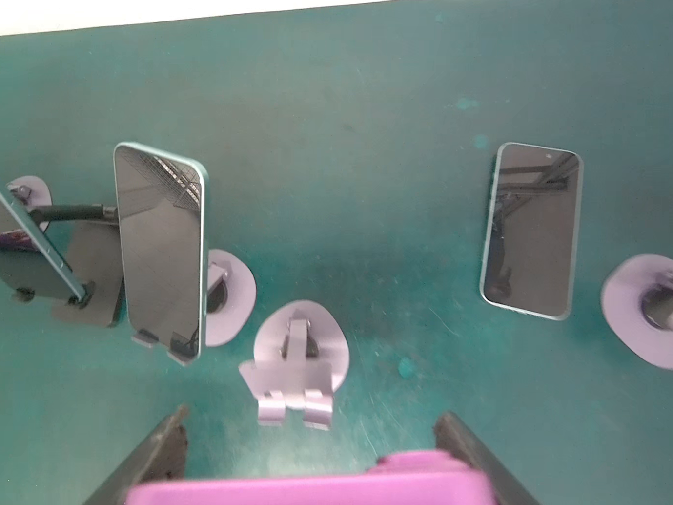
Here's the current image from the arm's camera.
Q1. Report the longest visible dimension of the phone located at x=526, y=282. In mm, please. Answer in JSON.
A1. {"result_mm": 148}

